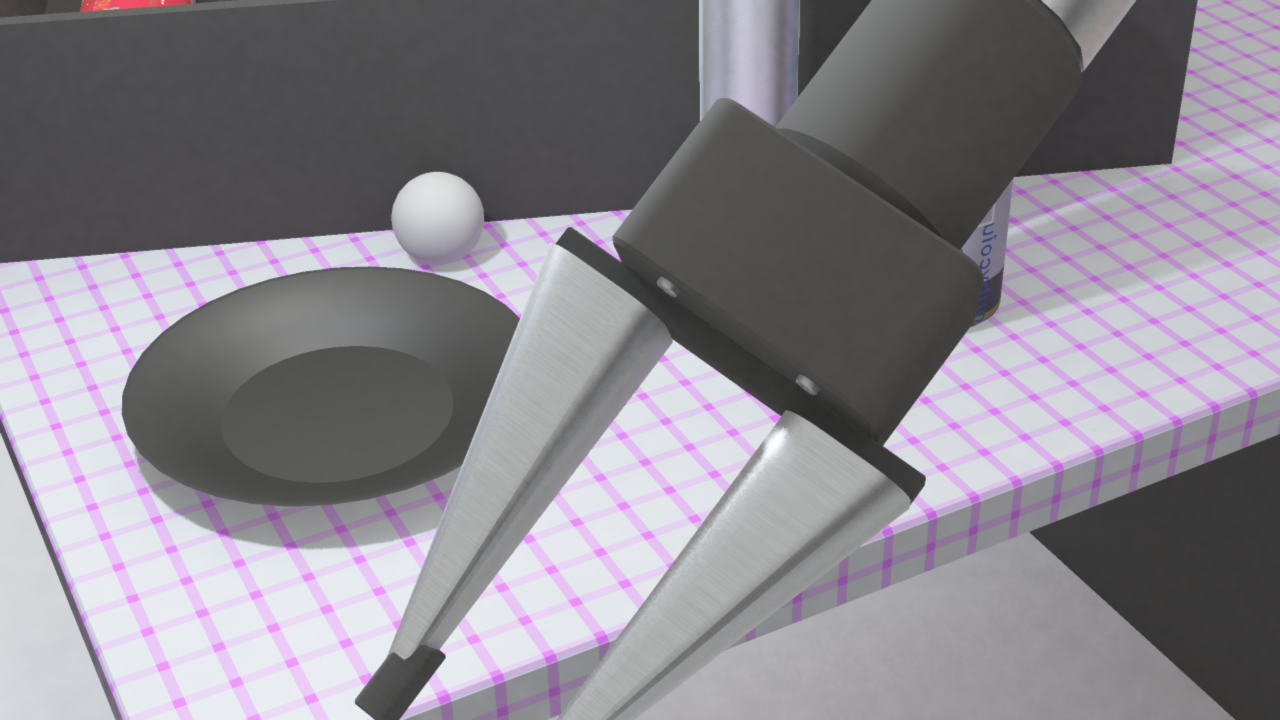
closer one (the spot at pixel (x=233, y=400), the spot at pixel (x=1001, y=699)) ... The spot at pixel (x=233, y=400).
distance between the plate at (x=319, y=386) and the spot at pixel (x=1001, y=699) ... 1229 mm.
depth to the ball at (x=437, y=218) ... 837 mm.
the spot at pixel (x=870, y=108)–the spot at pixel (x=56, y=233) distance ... 600 mm.
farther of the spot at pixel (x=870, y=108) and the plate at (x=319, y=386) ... The plate at (x=319, y=386).
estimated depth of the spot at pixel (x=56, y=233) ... 870 mm.
